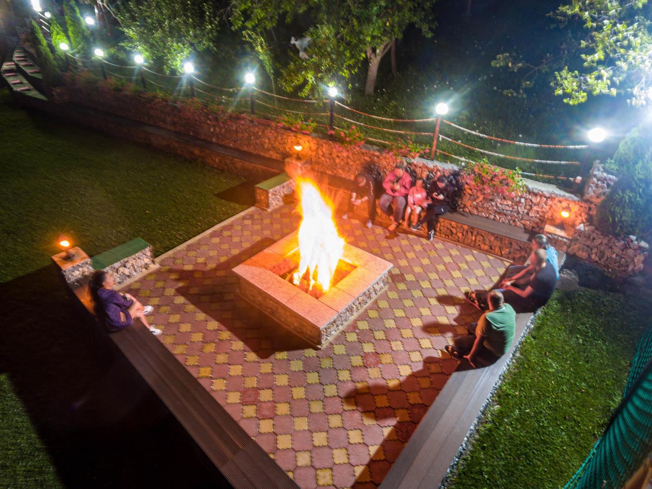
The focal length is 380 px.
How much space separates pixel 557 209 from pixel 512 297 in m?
3.01

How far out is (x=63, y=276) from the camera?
22.2 feet

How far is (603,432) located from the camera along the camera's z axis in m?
5.46

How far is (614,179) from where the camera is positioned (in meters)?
7.74

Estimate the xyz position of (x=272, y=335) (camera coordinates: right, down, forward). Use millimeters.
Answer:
(-975, 1653, 6843)

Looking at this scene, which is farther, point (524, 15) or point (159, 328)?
point (524, 15)

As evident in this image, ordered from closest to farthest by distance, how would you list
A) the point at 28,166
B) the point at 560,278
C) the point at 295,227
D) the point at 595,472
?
the point at 595,472
the point at 560,278
the point at 295,227
the point at 28,166

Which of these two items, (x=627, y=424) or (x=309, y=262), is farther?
(x=309, y=262)

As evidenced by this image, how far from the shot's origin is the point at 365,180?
31.4 ft

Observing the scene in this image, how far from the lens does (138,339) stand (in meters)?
5.98

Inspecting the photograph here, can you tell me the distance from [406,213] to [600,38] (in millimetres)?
5475

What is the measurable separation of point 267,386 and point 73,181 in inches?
391

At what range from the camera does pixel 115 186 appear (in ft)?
37.8

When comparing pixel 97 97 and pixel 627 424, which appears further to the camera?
pixel 97 97

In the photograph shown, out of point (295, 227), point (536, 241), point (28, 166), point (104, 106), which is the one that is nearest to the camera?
point (536, 241)

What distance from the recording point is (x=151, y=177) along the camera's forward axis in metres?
12.1

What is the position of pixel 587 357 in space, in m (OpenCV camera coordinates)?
(4.49, 1.94, 6.48)

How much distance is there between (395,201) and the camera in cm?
916

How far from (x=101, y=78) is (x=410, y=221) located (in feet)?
50.6

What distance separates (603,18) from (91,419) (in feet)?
43.1

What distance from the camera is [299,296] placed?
6.78m

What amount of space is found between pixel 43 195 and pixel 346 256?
9389 millimetres

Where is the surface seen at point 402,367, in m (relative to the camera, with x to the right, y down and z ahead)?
(1.29, 2.08, 6.35)
